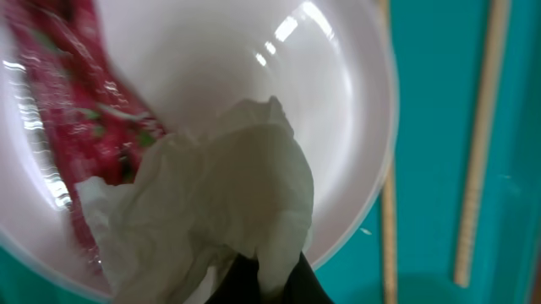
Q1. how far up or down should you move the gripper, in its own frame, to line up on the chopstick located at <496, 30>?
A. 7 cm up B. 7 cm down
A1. A

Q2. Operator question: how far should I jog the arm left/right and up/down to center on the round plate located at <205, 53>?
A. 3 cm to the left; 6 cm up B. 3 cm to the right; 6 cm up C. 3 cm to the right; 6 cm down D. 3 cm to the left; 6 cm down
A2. A

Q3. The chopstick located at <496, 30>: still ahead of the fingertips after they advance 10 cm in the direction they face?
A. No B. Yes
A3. A

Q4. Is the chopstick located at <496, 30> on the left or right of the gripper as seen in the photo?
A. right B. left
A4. A

